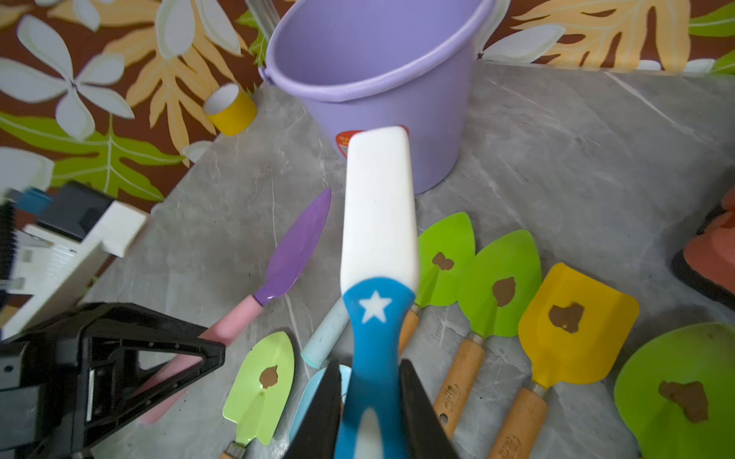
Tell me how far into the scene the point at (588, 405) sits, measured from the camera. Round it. 0.21m.
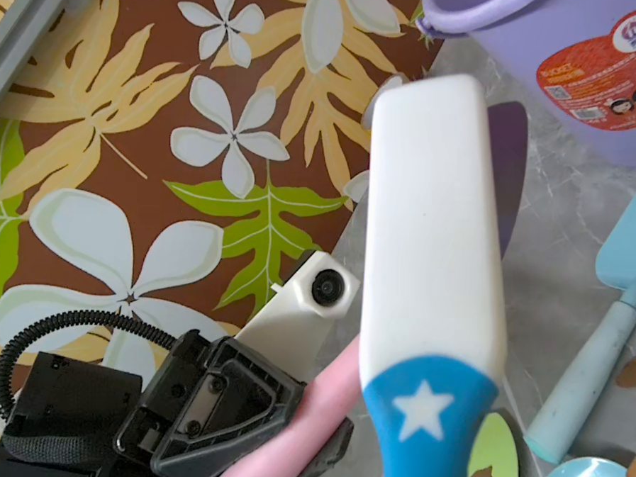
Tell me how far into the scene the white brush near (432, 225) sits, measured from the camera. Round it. 0.12m.
